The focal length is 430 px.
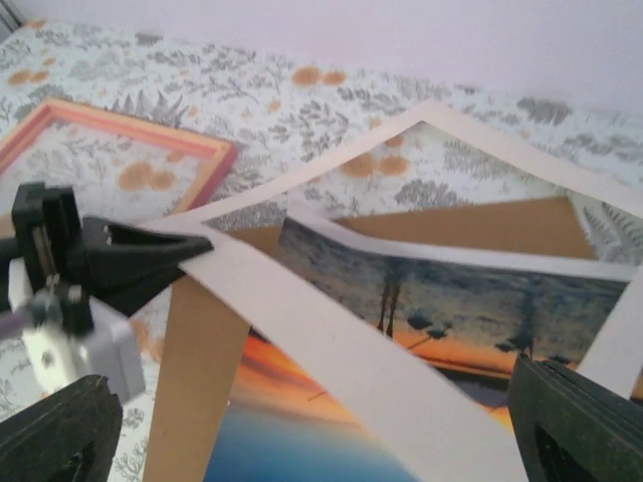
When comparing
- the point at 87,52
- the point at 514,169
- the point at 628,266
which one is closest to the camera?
the point at 628,266

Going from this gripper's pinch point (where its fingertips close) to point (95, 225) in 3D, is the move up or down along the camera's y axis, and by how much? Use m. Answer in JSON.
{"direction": "up", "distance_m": 0.044}

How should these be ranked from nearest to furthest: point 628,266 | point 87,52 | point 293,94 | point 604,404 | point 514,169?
point 604,404 < point 628,266 < point 514,169 < point 293,94 < point 87,52

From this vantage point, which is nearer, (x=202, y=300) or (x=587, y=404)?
(x=587, y=404)

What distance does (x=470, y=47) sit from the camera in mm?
500

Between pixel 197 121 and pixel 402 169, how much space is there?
28.5 cm

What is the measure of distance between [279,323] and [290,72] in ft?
1.469

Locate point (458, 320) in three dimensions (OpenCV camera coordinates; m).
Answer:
(0.120, 0.070, 0.384)

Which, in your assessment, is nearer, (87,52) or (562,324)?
(562,324)

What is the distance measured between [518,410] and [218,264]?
21.9 cm

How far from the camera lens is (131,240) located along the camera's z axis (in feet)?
0.896

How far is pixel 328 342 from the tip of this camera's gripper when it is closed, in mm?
158

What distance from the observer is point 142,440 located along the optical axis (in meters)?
0.367

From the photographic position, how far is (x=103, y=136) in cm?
58.8

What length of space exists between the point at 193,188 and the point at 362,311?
24.2cm

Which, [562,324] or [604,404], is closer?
[604,404]

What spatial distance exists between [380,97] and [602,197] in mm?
273

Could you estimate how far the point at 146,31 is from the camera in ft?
2.331

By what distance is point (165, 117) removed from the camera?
590mm

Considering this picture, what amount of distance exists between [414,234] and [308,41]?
1.065 ft

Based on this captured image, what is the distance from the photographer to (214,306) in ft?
1.384

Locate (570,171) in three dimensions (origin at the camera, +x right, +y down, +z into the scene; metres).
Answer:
(0.259, -0.073, 0.457)

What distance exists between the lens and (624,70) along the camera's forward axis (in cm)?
45.2

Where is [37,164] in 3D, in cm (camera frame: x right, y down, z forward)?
(-39.1, -10.6, 57.5)

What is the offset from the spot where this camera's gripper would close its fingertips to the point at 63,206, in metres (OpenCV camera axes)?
(-0.145, -0.055, 0.144)

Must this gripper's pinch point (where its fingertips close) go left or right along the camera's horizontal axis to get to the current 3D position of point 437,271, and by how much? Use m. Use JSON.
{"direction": "right", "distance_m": 0.110}

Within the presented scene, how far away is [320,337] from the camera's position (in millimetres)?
253
